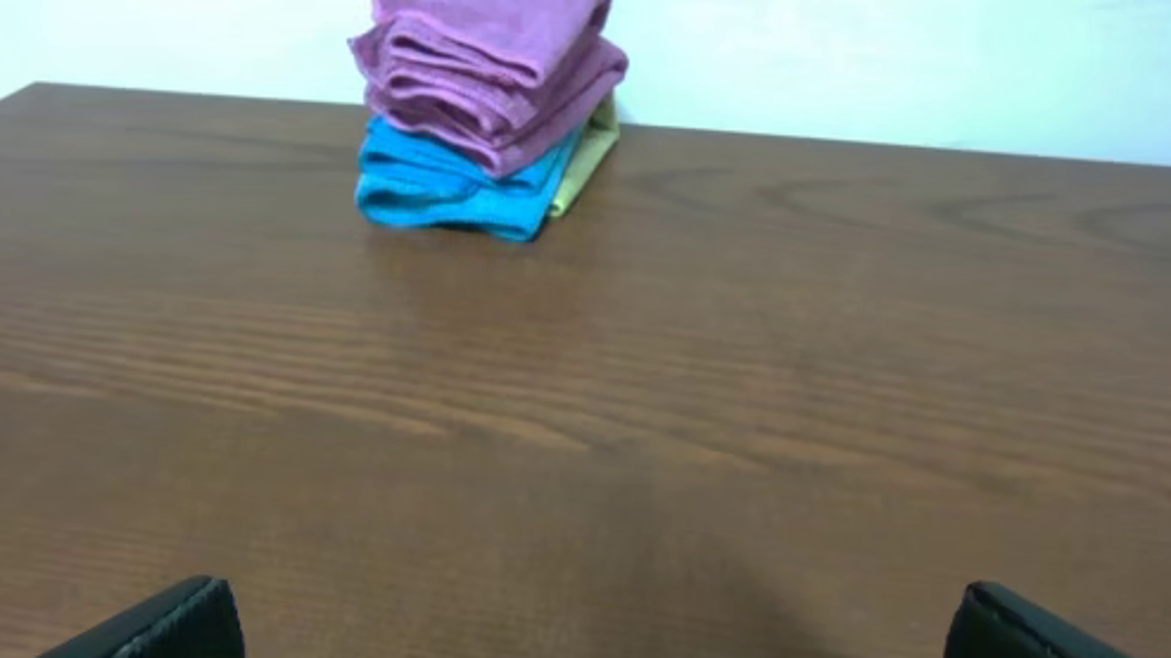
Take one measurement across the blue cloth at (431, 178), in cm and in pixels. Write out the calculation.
True span ≈ 11.7 cm
Edges: (362, 175), (559, 184)
Span in pixels = √((559 - 362)² + (184 - 175)²) = 197 px
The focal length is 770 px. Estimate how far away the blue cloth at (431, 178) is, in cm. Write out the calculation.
Depth = focal length · true span / span in pixels = 770 · 11.7 / 197 = 45.7 cm
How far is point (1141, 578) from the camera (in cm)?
28.5
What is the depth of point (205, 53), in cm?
62.5
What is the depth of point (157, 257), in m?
0.438
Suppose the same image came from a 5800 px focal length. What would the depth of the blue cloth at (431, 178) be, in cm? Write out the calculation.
Depth = focal length · true span / span in pixels = 5800 · 11.7 / 197 = 344.5 cm
